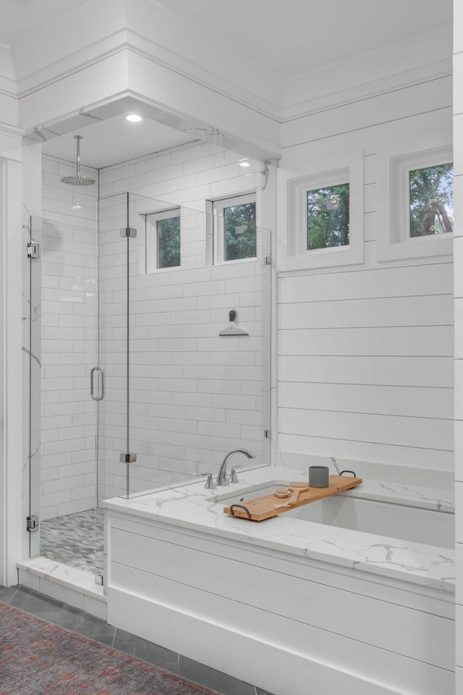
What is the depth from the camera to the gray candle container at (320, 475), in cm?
289.5
